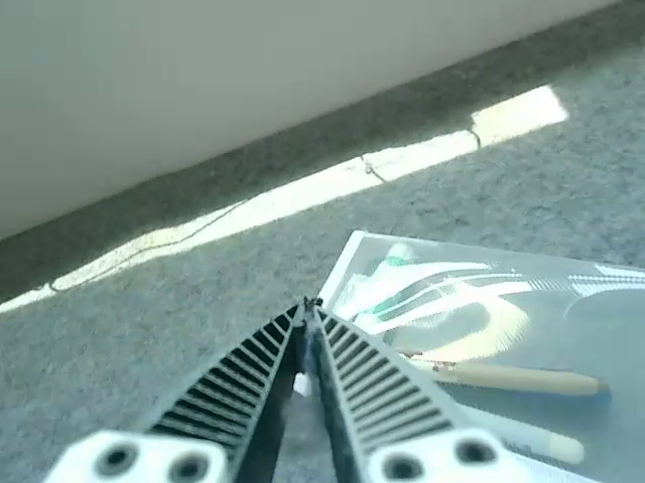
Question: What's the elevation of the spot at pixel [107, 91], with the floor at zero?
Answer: Approximately 4.0 in.

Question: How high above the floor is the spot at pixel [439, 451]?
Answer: Approximately 6.6 in.

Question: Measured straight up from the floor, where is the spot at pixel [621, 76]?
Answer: Approximately 0.0 in.

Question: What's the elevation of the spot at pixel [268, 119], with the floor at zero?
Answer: Approximately 0.6 in.

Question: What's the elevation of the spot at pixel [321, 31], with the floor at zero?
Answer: Approximately 3.3 in.

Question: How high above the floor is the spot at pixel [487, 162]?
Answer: Approximately 0.0 in.

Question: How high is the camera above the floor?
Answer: Approximately 9.6 in.

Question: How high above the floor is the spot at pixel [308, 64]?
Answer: Approximately 2.2 in.

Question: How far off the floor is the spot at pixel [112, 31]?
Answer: Approximately 5.9 in.

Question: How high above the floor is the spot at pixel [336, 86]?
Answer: Approximately 0.9 in.

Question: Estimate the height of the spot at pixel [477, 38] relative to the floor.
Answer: Approximately 0.7 in.

